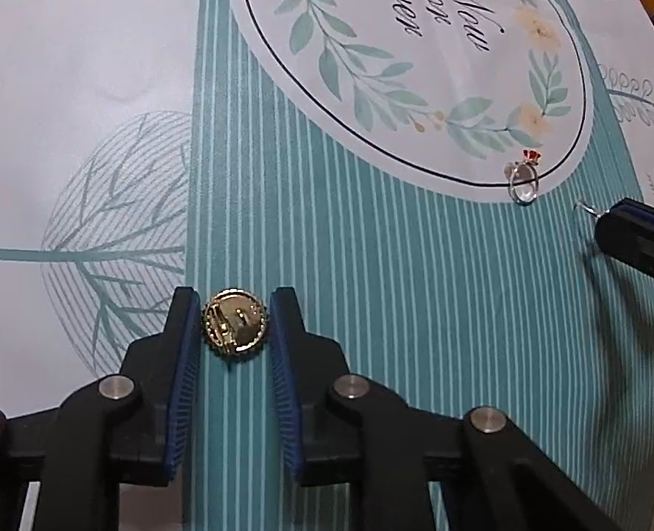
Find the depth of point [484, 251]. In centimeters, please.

Approx. 16.6 cm

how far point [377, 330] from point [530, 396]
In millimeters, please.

Approx. 72 mm

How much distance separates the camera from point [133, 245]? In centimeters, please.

Approx. 12.9 cm

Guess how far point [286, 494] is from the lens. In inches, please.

Approx. 5.1 in

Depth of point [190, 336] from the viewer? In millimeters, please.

Approx. 103 mm

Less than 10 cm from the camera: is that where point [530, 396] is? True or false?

False

